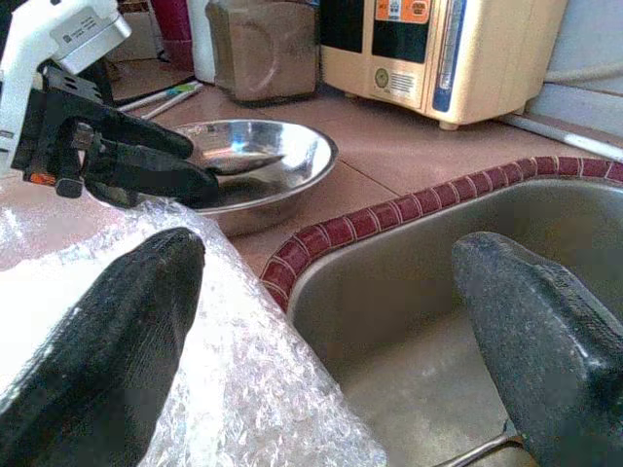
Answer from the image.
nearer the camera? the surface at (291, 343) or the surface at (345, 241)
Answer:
surface at (291, 343)
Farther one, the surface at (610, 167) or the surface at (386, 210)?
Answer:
surface at (610, 167)
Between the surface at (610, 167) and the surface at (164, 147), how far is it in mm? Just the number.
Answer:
349
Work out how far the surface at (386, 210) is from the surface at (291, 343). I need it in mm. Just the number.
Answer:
155
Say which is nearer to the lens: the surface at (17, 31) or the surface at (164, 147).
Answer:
surface at (17, 31)
